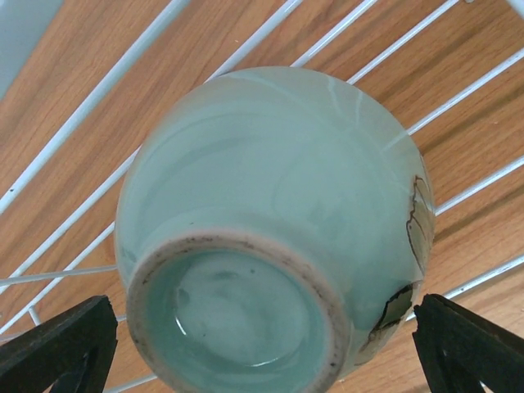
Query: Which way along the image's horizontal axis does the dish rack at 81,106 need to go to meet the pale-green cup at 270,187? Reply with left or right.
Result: right
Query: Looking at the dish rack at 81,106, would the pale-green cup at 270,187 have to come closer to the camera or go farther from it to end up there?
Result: farther
